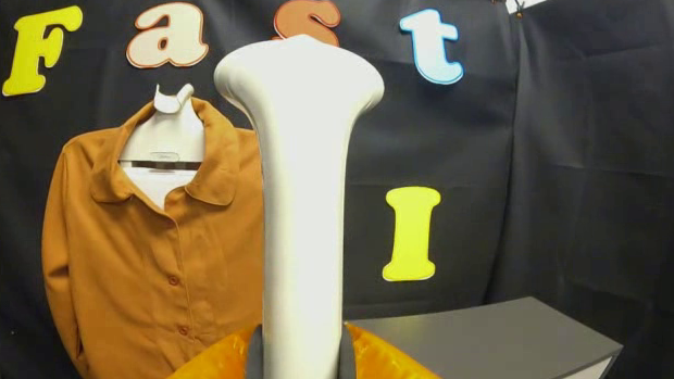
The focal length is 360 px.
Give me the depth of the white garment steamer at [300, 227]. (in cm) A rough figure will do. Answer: 12
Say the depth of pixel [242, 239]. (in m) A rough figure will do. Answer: 0.48
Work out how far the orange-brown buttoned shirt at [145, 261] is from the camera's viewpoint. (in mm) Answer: 453
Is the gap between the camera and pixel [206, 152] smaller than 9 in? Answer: nope
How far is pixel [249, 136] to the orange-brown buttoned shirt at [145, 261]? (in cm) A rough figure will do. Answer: 26
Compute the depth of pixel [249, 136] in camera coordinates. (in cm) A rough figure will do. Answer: 51
